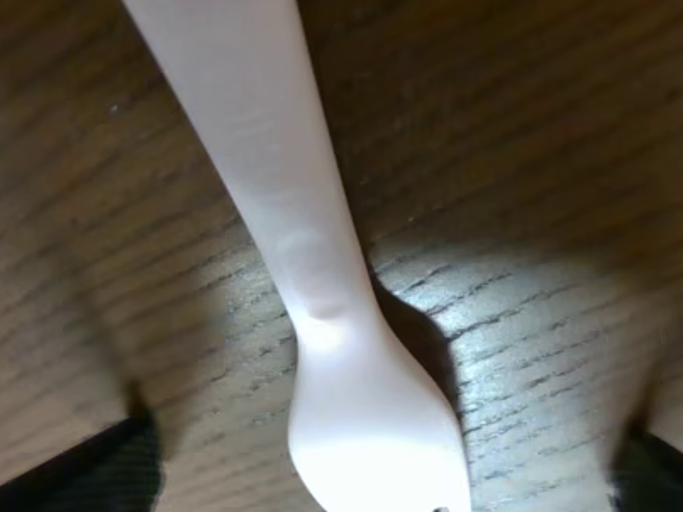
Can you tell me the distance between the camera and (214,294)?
0.081 m

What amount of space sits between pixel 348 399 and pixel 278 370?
0.042 ft

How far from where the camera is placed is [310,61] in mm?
63

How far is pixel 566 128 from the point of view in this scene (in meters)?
0.064

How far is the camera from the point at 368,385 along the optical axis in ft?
0.263

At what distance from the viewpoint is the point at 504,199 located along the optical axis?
69 millimetres

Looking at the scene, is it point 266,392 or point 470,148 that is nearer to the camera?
point 470,148

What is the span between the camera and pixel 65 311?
0.278 feet

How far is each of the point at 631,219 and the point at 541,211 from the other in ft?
0.039

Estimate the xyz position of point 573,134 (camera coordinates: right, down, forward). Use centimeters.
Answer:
(2.8, -1.5, 6.4)

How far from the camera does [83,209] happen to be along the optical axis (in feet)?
0.247

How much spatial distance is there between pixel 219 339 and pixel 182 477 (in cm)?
3.5

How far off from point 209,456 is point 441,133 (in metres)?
0.070

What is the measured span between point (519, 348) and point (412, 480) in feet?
0.089

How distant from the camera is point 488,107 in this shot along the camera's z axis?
64 millimetres

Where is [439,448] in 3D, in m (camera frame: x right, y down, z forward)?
(0.015, 0.030, 0.083)

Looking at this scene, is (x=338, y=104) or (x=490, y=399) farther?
(x=490, y=399)

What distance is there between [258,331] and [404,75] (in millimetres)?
43

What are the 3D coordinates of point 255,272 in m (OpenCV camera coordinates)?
(-0.012, 0.002, 0.078)

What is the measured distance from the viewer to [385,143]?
0.220 ft
